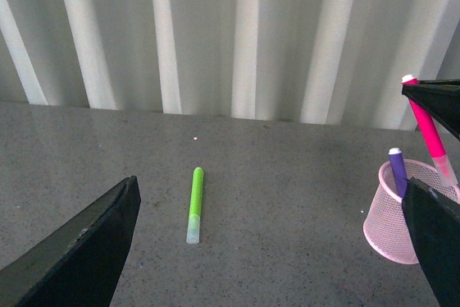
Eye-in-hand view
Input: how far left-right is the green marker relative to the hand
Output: 6.8 centimeters to the left.
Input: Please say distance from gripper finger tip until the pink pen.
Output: Roughly 31.4 centimeters.
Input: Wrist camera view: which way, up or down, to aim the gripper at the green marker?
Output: Down.
